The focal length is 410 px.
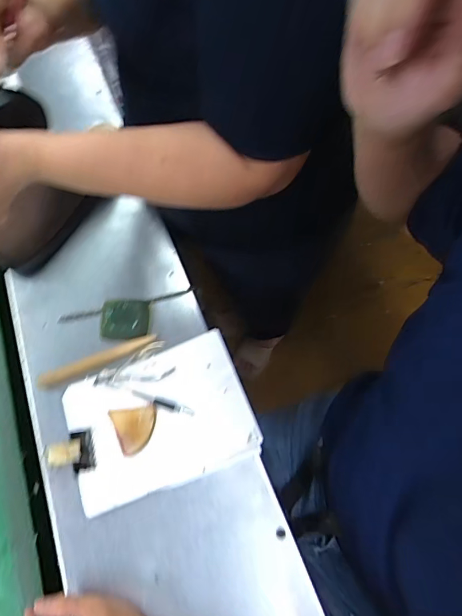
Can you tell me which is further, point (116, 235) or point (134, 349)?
point (116, 235)

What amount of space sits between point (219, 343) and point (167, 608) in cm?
28.6

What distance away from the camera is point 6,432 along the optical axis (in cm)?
54.0

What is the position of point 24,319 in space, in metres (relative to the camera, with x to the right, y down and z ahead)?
(-0.289, 0.016, 0.579)

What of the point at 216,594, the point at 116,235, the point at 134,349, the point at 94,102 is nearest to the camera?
the point at 216,594

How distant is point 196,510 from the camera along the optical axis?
0.465 meters

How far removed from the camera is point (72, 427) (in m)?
0.505

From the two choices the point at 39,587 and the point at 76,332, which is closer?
the point at 39,587

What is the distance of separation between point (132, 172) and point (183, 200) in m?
0.054

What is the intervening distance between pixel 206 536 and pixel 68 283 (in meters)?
0.383

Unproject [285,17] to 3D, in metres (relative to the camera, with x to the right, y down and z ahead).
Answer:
(0.051, -0.273, 0.389)

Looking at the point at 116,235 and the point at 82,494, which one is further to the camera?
the point at 116,235

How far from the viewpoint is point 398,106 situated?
219mm

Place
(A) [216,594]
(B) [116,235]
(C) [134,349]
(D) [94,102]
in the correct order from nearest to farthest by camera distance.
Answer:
(A) [216,594] → (C) [134,349] → (B) [116,235] → (D) [94,102]

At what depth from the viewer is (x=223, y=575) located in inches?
17.21

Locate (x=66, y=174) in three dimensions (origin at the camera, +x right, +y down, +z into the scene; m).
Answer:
(-0.144, -0.118, 0.364)

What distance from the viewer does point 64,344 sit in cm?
56.0

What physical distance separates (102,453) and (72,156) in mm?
332

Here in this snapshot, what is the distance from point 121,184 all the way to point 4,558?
0.441 meters

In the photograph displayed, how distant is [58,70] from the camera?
2.500ft

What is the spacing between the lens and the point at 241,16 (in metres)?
0.374

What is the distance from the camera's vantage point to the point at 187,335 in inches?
21.52

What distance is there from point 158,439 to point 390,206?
364 mm
